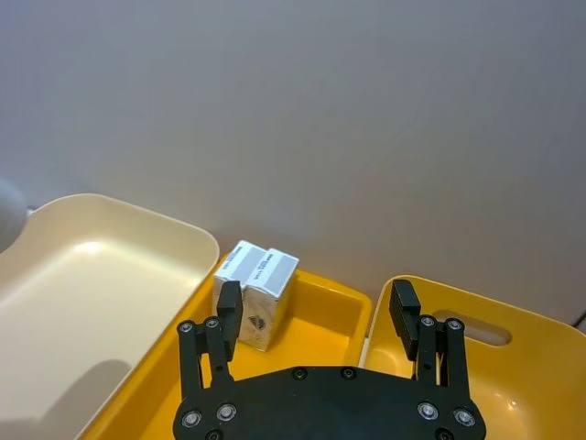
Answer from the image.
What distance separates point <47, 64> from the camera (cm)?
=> 39.4 cm
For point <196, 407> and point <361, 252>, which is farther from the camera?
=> Point <361, 252>
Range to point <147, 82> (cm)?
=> 36.1 cm
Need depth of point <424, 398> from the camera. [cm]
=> 11.3 cm
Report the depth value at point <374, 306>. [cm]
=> 41.2 cm
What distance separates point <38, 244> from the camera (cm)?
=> 46.0 cm
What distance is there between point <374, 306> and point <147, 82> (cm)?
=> 34.1 cm
